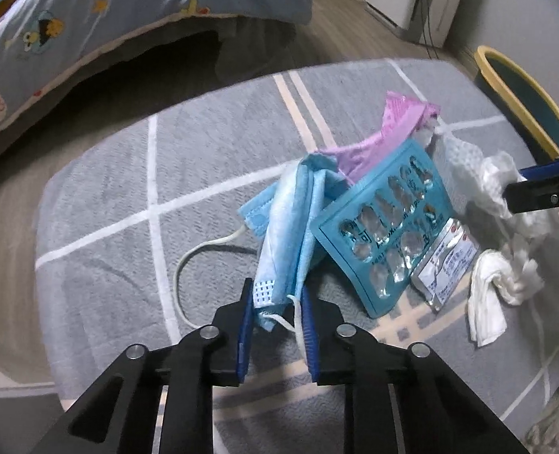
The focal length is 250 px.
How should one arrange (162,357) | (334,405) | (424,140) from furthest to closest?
(424,140) → (334,405) → (162,357)

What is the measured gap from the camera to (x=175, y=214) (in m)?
0.147

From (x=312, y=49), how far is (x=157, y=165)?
66.8cm

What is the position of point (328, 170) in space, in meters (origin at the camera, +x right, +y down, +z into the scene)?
(0.025, -0.028, 0.121)

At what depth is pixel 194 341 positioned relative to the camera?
7.2cm

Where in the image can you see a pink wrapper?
(394,121)

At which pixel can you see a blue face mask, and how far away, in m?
(286, 216), 0.113 m

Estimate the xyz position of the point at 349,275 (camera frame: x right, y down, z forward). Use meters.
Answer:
(0.033, 0.023, 0.111)

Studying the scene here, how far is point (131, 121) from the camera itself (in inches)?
19.45

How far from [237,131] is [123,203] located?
0.099 meters

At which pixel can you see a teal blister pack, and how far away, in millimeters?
(391, 228), 119 millimeters

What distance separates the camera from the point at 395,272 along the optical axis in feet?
0.396

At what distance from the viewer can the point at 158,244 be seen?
14.0cm

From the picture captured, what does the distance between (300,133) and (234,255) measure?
0.098m

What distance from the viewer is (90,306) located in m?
0.123

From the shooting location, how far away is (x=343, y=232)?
0.114 meters

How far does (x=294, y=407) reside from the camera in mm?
106

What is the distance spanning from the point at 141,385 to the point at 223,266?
8.6cm

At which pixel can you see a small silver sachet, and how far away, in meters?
[446,263], 0.123 meters

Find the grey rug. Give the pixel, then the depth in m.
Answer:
[119, 183], 0.157 m

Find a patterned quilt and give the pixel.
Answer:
[79,41]

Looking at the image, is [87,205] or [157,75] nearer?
[87,205]

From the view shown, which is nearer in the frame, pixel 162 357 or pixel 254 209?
pixel 162 357
